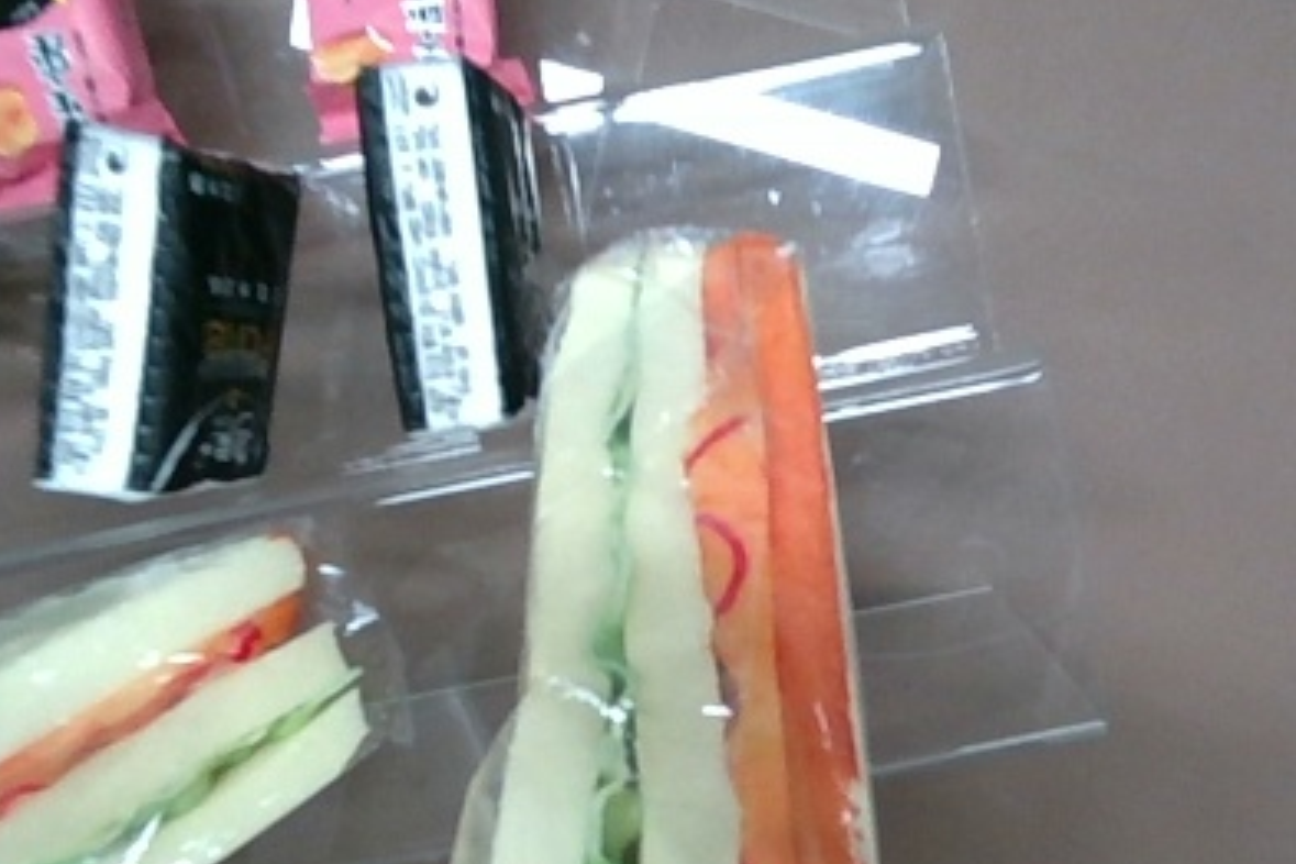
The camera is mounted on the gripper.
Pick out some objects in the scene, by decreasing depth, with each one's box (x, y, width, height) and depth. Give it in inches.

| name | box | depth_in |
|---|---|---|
| black snack package | [36, 125, 264, 373] | 10.0 |
| black snack package | [356, 56, 185, 376] | 9.9 |

